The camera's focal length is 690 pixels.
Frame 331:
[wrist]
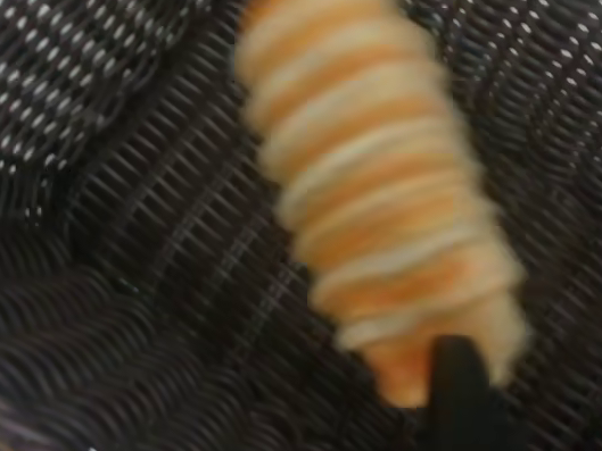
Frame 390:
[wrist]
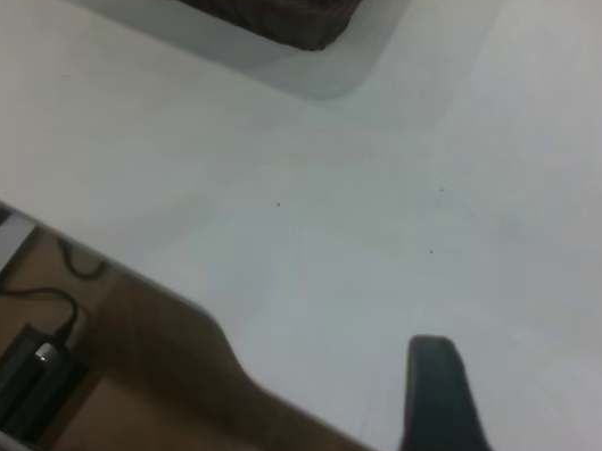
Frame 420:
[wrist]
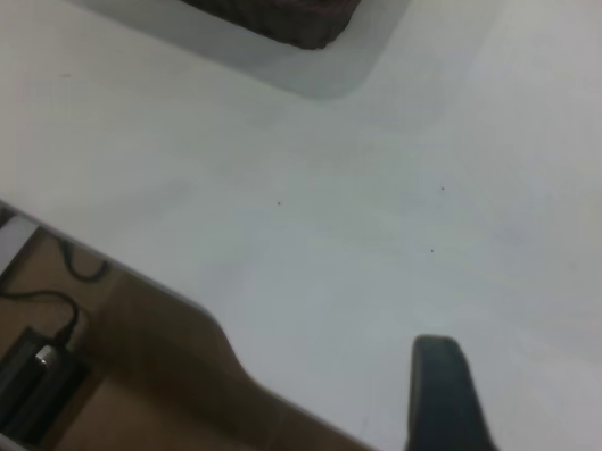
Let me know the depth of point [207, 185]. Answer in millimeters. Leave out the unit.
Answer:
467
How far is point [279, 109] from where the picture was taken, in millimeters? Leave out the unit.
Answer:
488
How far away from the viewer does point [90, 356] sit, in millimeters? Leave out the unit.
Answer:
1292
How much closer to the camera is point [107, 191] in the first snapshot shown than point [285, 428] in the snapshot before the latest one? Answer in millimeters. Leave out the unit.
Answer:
962
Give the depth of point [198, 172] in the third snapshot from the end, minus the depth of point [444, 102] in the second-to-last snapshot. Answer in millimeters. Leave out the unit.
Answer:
-228
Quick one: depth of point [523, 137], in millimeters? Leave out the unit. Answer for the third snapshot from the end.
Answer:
260
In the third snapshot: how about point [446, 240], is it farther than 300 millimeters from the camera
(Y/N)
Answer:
Y
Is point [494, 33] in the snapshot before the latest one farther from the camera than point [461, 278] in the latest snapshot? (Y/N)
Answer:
Y
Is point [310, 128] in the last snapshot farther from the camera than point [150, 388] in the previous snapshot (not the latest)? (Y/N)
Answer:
N
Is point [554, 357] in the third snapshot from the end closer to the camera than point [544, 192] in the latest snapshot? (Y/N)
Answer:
Y
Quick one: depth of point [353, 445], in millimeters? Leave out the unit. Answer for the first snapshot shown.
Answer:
240
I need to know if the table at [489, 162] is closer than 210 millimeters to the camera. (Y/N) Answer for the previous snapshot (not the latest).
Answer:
N
